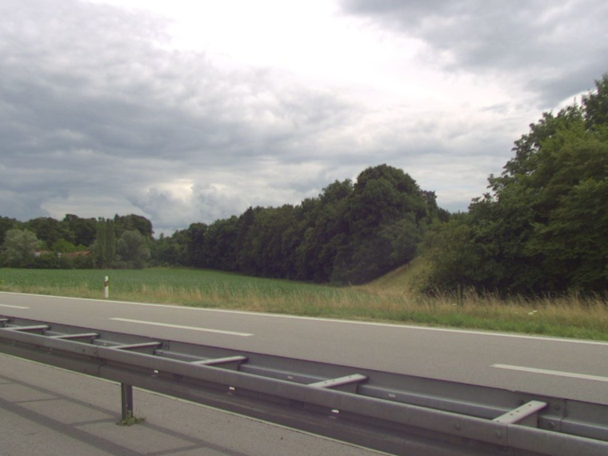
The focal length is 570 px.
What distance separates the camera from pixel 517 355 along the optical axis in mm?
10218

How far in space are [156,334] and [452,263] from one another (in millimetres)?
22400

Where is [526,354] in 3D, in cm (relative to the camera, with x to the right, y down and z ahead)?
(400, 222, 1022)

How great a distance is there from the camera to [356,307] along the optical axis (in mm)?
23060

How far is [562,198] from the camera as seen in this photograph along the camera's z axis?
95.9 feet

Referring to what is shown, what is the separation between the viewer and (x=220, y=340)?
1220 cm

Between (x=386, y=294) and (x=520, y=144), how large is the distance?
26.1 m

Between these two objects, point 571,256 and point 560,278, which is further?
point 560,278

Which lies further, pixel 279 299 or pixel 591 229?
pixel 591 229

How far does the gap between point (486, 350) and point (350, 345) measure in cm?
268

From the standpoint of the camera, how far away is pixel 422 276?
114 feet

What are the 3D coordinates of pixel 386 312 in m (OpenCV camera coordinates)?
(2.83, 2.83, 19.57)

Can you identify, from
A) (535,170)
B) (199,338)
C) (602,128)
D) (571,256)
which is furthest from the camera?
(535,170)

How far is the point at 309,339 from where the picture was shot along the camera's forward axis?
1259 cm

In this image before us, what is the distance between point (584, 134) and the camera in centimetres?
3284

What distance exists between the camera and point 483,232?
3165 cm

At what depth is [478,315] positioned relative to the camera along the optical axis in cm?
1946

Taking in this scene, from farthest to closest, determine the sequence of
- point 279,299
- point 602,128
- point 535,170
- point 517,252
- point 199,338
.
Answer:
point 535,170 > point 602,128 > point 517,252 > point 279,299 > point 199,338

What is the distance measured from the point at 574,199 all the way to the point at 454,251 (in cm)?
715

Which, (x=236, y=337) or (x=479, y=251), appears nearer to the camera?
(x=236, y=337)

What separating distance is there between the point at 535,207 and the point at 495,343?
2214 centimetres

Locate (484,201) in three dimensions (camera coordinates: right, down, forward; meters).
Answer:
(10.42, -1.46, 33.12)

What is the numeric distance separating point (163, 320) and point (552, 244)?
20136 millimetres
